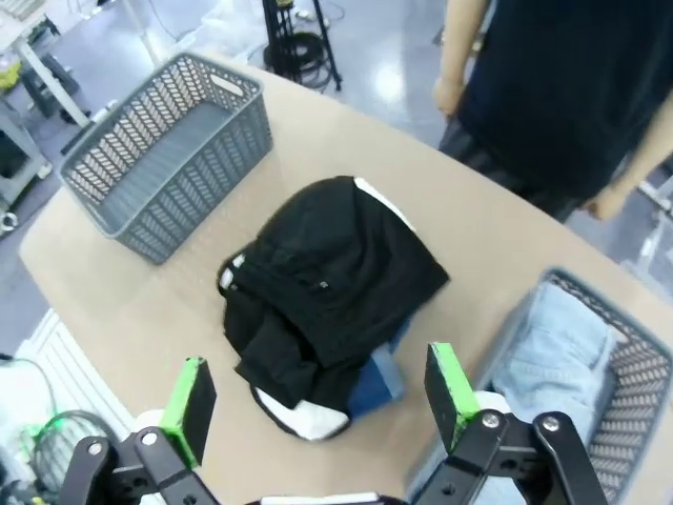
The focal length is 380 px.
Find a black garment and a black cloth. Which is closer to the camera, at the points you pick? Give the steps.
Black garment: pixel (459, 144), depth ≈ 74.4 cm
Black cloth: pixel (334, 273), depth ≈ 39.6 cm
Compare the depths: 39.6 < 74.4
Closer to the camera: black cloth
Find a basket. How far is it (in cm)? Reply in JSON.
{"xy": [169, 153], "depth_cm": 61.9}
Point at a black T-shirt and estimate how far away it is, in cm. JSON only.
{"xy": [571, 79], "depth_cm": 43.4}
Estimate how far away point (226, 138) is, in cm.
49.6
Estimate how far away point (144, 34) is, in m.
1.614
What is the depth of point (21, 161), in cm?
164.3
